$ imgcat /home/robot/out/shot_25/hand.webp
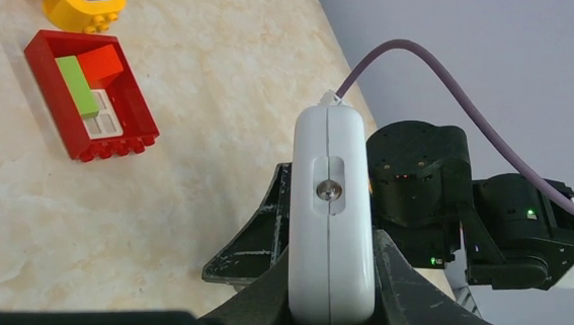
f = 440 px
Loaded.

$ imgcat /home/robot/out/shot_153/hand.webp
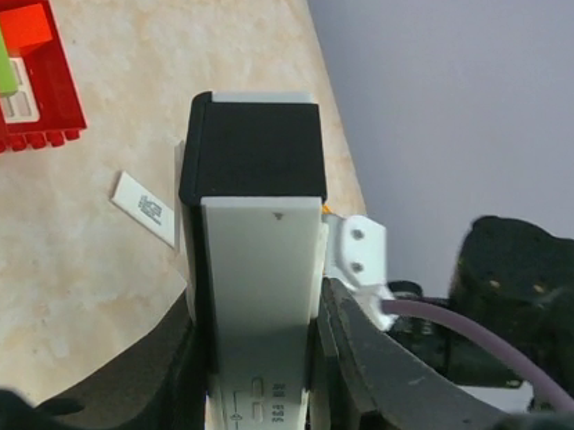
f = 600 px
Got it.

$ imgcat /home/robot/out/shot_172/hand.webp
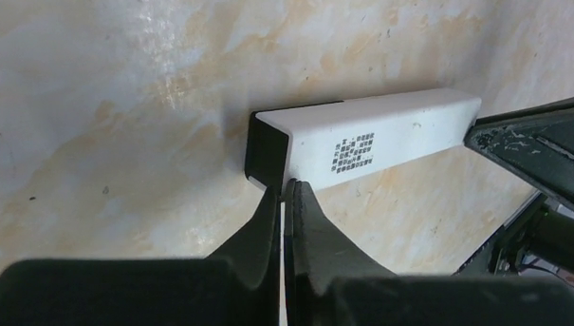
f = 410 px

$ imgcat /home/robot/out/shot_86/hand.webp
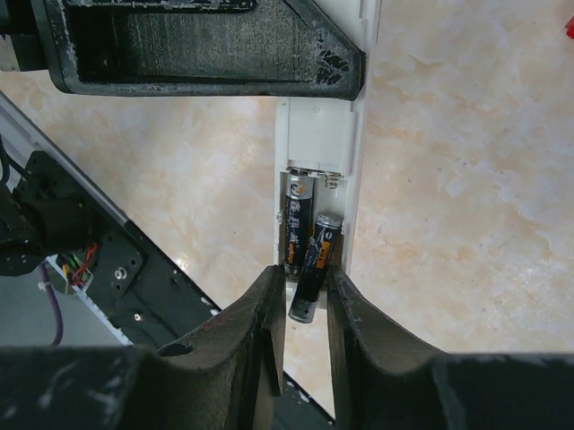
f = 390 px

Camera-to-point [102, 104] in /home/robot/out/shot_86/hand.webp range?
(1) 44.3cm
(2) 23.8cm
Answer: 1
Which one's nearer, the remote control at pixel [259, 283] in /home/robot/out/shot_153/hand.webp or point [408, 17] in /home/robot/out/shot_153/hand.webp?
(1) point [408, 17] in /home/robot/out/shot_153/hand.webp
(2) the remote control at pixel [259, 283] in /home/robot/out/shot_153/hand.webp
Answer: 2
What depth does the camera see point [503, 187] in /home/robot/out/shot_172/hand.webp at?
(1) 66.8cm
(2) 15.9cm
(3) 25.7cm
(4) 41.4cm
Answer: 4
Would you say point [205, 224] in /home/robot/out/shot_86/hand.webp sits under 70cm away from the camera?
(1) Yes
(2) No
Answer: 1
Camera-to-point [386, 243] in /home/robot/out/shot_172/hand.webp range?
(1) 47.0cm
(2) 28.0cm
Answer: 2
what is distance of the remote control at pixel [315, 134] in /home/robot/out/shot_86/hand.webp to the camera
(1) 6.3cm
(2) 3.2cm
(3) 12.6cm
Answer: 3
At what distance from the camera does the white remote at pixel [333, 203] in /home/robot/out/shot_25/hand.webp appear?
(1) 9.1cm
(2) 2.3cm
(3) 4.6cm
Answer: 1
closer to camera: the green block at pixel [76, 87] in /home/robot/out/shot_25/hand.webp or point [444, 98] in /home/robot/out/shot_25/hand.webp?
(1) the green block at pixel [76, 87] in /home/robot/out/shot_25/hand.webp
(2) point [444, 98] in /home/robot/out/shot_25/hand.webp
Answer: 1
